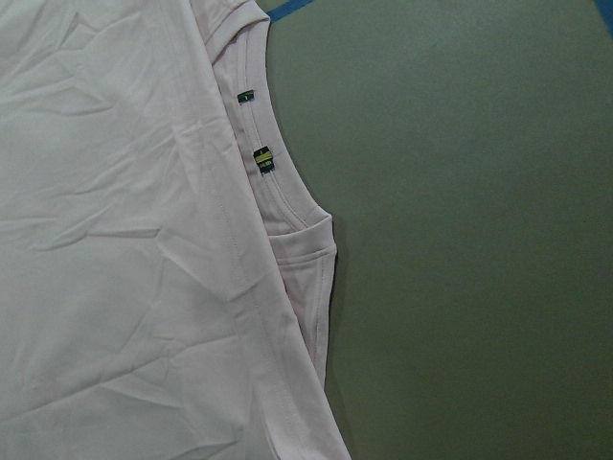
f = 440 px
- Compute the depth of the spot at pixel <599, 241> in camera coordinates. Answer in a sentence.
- The spot at pixel <599, 241> sits about 9.3 inches away.
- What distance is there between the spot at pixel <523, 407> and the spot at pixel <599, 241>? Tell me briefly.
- Close to 3.9 inches.
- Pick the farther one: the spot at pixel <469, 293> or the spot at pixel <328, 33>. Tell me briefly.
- the spot at pixel <328, 33>
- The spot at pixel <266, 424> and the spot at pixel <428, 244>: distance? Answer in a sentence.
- I'd say 6.1 inches.
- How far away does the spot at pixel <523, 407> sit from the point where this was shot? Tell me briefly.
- 9.4 inches.
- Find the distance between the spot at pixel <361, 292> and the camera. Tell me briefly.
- 10.9 inches, roughly.
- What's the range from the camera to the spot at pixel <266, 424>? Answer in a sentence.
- The spot at pixel <266, 424> sits about 11.3 inches away.
